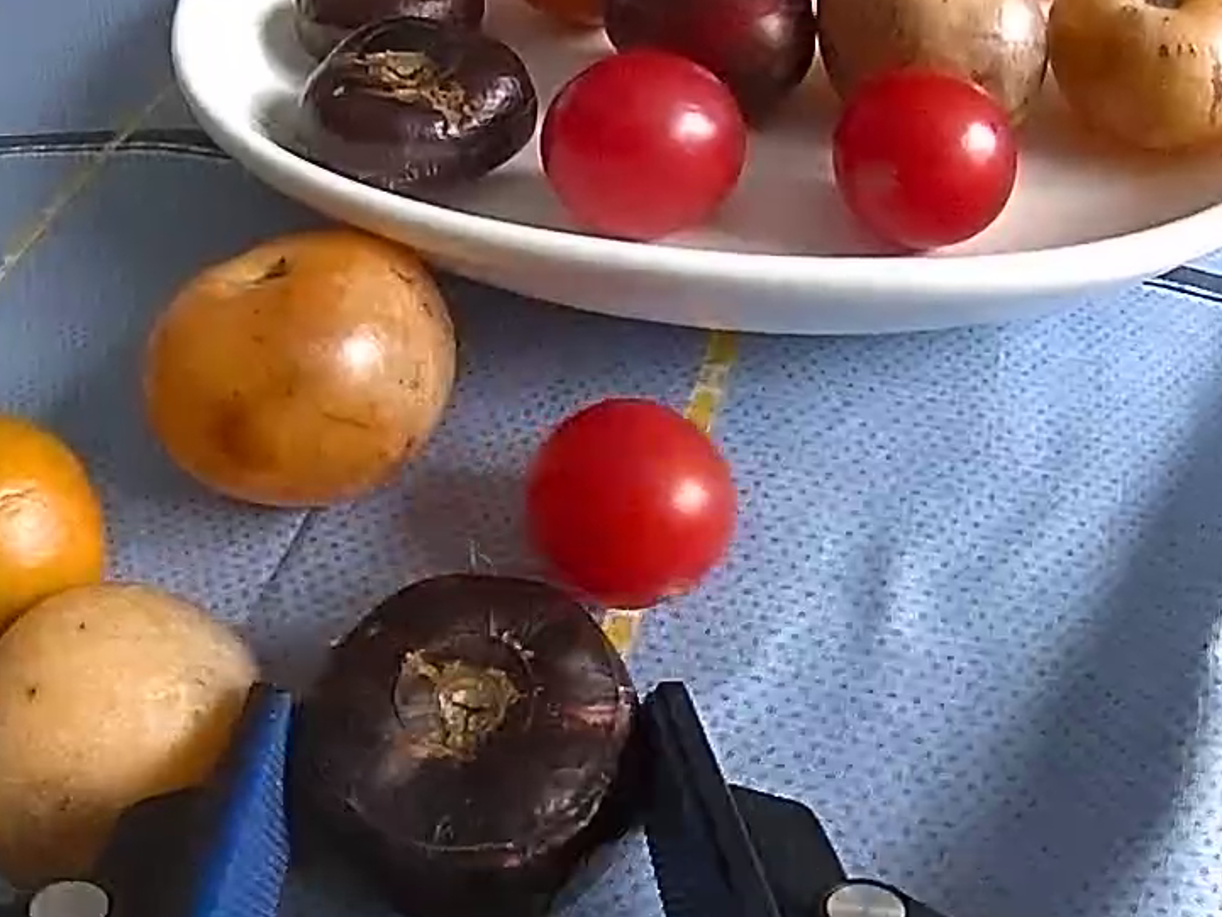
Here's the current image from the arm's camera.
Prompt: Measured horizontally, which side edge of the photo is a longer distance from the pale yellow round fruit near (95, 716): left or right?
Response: Right

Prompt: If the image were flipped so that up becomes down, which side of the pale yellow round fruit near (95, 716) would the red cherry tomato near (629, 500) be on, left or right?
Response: Right

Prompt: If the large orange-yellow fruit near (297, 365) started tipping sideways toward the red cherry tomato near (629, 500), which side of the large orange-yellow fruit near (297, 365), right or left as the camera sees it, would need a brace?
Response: Right

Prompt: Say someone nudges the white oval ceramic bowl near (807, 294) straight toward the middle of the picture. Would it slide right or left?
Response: Left

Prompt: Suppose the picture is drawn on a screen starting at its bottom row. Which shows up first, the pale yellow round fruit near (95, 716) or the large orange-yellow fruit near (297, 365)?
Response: The pale yellow round fruit

